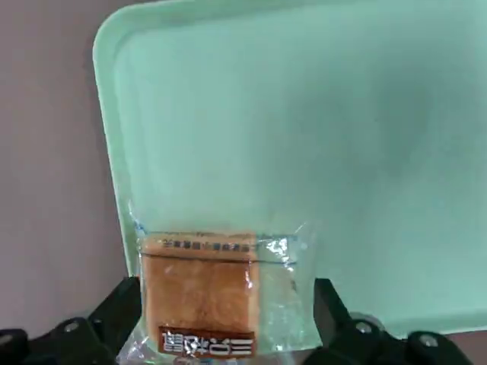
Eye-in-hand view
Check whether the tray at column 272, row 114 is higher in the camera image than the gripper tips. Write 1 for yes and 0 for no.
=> 1
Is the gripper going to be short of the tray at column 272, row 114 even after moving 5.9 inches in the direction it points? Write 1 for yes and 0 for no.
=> 0
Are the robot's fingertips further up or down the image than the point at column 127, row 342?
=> up
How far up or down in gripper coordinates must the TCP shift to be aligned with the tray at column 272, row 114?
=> up by 3.8 inches
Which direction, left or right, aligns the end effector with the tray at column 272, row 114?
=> right
